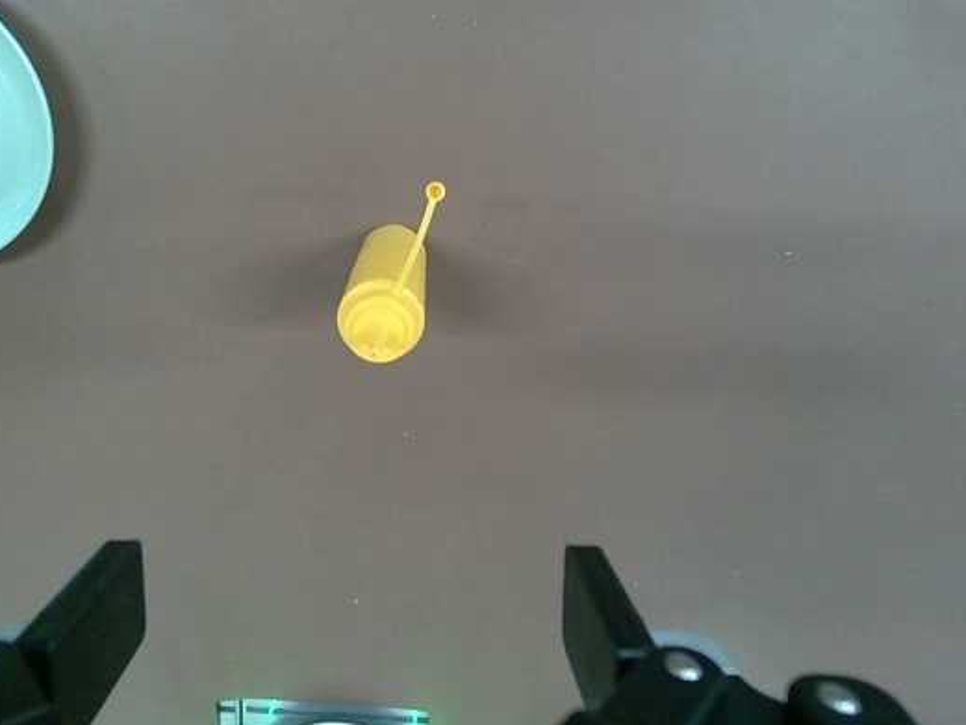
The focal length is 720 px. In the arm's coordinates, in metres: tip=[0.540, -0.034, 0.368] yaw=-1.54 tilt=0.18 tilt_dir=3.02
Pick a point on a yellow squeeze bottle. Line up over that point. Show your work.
Yellow squeeze bottle: at (384, 305)
Going straight down, the gripper lands at: (393, 296)
Error right in the picture: about -0.004 m
Error up in the picture: about -0.003 m
Picture right, in the arm's axes = (cos(yaw), sin(yaw)) = (cos(-1.54), sin(-1.54)) = (0.031, -1.000)
Picture up, in the arm's axes = (-sin(yaw), cos(yaw)) = (1.000, 0.031)
Move = error right * picture right + error up * picture up = -0.004 * (0.031, -1.000) + (-0.003) * (1.000, 0.031) = (-0.003, 0.004) m
Goal = tip + move = (0.540, -0.034) + (-0.003, 0.004) = (0.537, -0.030) m
Length of the move = sqrt((-0.003)^2 + 0.004^2) = 0.005 m
Lined up to begin with (within 0.02 m)? 0.005 < 0.02, so yes
